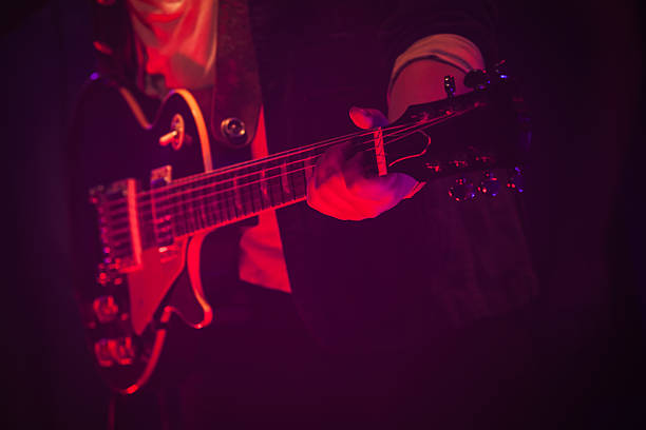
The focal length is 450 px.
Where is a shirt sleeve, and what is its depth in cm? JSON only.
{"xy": [440, 53], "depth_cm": 61.0}
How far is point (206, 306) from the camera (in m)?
0.687
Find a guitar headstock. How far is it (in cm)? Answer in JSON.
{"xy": [464, 136], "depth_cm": 47.4}
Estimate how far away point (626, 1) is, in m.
0.668
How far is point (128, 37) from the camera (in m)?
0.895
